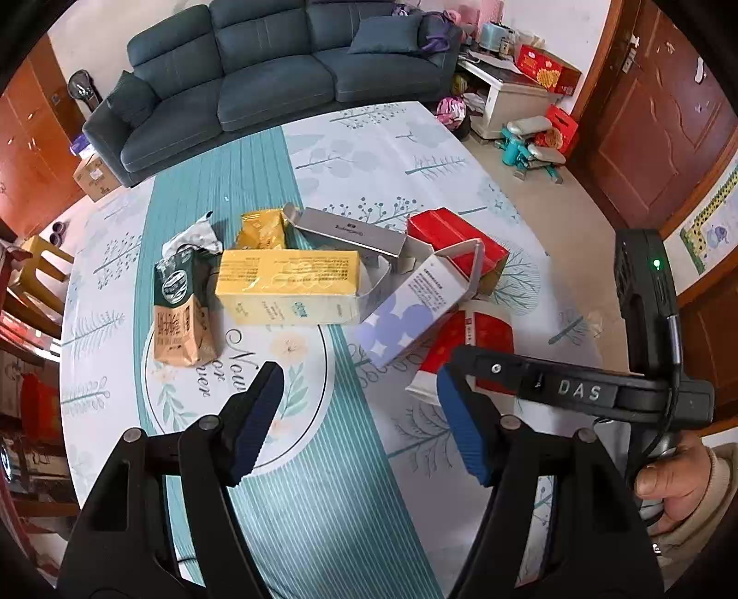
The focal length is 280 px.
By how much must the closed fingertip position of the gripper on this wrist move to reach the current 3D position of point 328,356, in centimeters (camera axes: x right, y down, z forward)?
(-2.7, 2.0, 9.8)

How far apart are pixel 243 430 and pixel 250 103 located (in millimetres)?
1446

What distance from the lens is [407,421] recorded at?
0.668 feet

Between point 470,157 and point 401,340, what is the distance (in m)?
0.298

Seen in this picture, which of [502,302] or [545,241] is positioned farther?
[545,241]

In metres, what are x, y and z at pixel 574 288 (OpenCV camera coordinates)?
(0.972, -0.011, 1.029)

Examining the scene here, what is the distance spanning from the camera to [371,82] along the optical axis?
3.737 ft

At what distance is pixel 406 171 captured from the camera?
32.8cm

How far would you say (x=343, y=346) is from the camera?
23.3 centimetres

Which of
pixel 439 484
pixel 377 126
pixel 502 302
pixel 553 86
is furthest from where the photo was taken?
pixel 553 86

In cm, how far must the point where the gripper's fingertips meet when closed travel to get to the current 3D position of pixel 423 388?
7.8

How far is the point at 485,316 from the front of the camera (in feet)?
0.632

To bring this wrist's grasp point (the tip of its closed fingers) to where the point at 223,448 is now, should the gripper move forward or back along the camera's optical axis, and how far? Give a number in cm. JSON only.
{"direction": "back", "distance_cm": 6.1}

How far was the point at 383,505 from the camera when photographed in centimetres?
17.2

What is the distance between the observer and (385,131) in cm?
37.0

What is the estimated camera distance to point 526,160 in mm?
1274

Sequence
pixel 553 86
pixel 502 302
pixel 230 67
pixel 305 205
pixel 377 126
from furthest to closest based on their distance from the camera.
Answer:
pixel 230 67
pixel 553 86
pixel 377 126
pixel 305 205
pixel 502 302

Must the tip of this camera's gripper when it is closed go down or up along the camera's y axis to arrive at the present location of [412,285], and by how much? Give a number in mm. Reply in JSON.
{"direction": "up", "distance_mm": 38}

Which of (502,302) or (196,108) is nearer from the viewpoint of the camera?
(502,302)

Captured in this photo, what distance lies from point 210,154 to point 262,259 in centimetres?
29.3

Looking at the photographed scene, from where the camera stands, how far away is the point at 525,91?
1065mm

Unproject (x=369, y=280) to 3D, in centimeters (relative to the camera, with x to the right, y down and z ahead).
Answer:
(0.6, -0.7, 20.5)

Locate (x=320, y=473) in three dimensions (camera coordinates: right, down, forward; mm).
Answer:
(-32, 141, 185)

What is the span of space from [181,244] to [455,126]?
155.8cm

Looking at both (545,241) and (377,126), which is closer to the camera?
(377,126)

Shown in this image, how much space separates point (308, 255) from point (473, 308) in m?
0.129

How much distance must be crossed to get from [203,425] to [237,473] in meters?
0.019
